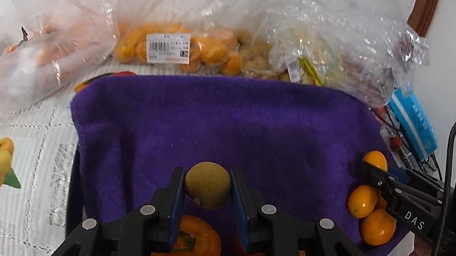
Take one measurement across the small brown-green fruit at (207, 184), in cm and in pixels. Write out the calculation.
Real size ≈ 2.8 cm
Edge pixels: (207, 161), (207, 209)
Apparent size = 209 - 161 = 48 px
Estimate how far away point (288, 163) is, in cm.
17.1
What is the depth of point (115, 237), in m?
0.063
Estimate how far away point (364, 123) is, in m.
0.203
